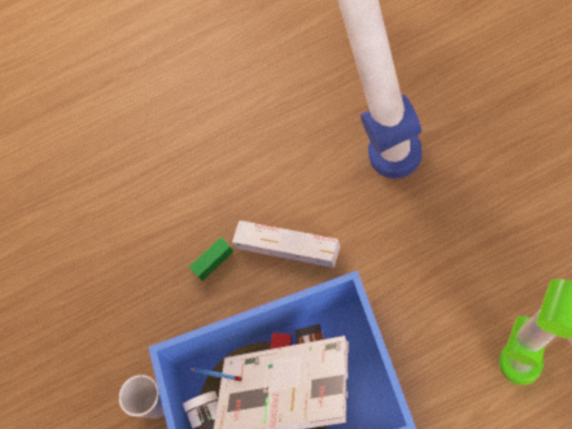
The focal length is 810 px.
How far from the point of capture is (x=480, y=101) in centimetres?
167.3

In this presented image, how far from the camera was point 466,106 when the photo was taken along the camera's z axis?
65.94 inches

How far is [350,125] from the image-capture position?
1.711 metres

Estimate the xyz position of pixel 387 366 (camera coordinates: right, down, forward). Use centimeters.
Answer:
(17.2, 25.9, 136.6)

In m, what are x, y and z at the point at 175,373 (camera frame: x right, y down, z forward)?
(-0.207, 0.301, 1.533)

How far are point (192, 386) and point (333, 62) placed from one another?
75.9 centimetres

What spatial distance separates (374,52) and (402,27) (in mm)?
463

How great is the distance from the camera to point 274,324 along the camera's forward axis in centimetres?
152.6

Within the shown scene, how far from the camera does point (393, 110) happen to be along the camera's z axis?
147.4 centimetres

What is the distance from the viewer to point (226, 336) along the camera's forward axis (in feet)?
4.929

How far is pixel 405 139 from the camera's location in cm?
153.2

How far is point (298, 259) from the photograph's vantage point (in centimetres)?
160.1

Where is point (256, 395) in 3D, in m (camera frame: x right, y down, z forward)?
(-0.051, 0.311, 1.383)

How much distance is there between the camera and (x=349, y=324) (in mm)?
1530

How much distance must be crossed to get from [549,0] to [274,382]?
1.026 m
